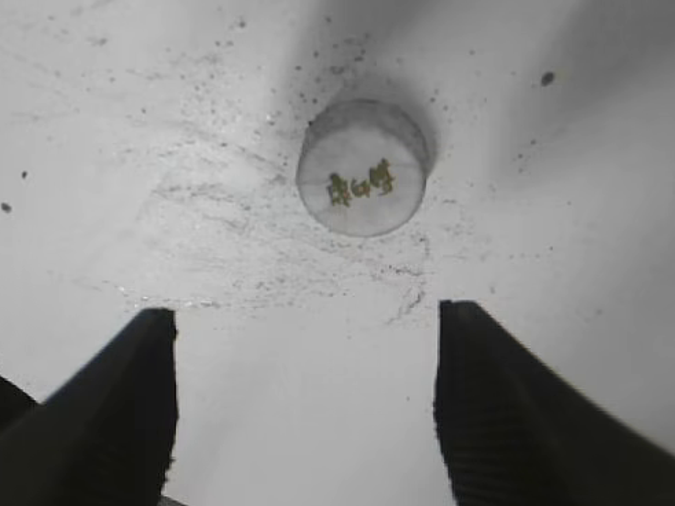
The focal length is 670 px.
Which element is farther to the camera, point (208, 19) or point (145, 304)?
point (145, 304)

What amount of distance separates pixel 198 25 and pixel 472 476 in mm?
104

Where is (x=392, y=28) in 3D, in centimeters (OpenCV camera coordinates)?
(1.1, -4.7, 13.8)

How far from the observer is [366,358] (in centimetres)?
19.3

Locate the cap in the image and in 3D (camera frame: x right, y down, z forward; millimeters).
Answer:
(360, 168), at (5, -18, 145)

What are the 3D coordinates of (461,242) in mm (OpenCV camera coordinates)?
(30, -3, 167)

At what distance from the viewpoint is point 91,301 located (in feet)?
0.638

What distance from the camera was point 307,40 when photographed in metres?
0.142

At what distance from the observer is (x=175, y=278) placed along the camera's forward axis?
186 millimetres

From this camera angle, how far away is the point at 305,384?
0.664ft

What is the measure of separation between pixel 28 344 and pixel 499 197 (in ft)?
0.486

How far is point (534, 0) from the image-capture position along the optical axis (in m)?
0.132

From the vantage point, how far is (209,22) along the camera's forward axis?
0.143m

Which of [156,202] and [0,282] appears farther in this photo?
[0,282]

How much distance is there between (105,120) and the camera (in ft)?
0.524

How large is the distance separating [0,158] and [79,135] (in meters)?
0.024

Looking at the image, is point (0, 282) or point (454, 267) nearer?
point (454, 267)
